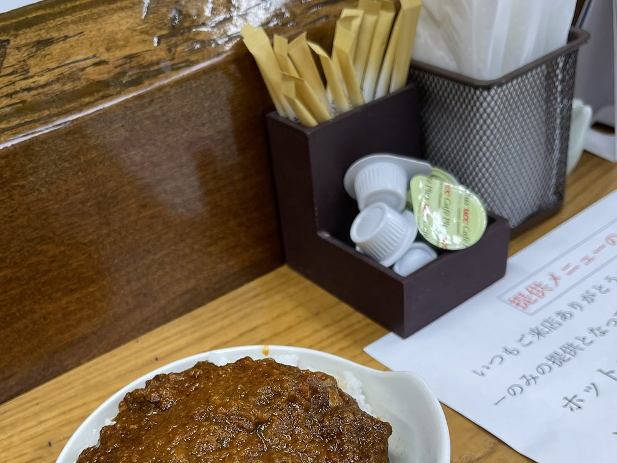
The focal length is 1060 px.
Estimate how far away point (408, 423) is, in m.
0.511
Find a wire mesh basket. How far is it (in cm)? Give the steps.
Pixel: (503, 132)
Edge pixels: (482, 81), (541, 218)
Apparent size = √((541 - 482)² + (218 - 81)²) = 149 px
Actual size ≈ 8.9 cm
Distance = focal length × actual size / apparent size = 1060 × 8.9 / 149 = 63.3 cm
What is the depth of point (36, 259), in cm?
58.2
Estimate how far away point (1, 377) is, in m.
0.603
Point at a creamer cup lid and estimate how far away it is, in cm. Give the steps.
Pixel: (383, 158)
Edge pixels: (344, 174), (429, 163)
Apparent size = √((429 - 344)² + (174 - 163)²) = 86 px
Actual size ≈ 5.1 cm
Distance = focal length × actual size / apparent size = 1060 × 5.1 / 86 = 62.9 cm
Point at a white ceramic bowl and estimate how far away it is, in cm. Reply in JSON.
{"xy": [406, 460], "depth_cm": 50.7}
